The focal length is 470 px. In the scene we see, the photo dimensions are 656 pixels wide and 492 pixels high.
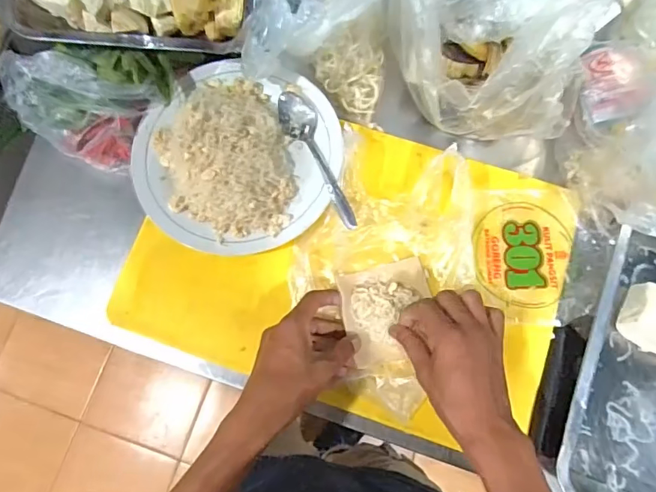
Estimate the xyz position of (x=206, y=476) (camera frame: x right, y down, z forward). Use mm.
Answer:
(-86, 163, 331)

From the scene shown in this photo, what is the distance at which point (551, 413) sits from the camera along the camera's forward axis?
17.63 inches

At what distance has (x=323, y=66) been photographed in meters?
0.539

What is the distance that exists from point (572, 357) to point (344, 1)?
41.7 cm

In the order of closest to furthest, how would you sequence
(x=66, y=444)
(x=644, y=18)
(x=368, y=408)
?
1. (x=368, y=408)
2. (x=644, y=18)
3. (x=66, y=444)

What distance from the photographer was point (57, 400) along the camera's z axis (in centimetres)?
124.8

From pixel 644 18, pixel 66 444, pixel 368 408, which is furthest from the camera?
pixel 66 444

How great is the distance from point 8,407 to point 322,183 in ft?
4.034

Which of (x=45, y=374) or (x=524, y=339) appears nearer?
(x=524, y=339)

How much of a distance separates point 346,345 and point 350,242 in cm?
11.1

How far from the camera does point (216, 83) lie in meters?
0.516

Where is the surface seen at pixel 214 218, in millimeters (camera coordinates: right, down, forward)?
(-116, -28, 476)

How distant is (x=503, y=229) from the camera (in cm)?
49.6

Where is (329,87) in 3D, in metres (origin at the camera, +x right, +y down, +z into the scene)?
(0.002, -0.181, 0.533)

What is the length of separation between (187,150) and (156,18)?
0.150 meters

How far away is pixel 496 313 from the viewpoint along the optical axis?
0.425 metres

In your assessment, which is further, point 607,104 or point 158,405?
point 158,405

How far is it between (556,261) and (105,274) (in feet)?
1.583

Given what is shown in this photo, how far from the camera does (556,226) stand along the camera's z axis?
500 mm

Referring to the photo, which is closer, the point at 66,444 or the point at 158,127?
the point at 158,127

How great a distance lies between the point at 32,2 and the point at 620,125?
609 millimetres

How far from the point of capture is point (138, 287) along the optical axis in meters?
0.491

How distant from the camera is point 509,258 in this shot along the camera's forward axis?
0.492 meters
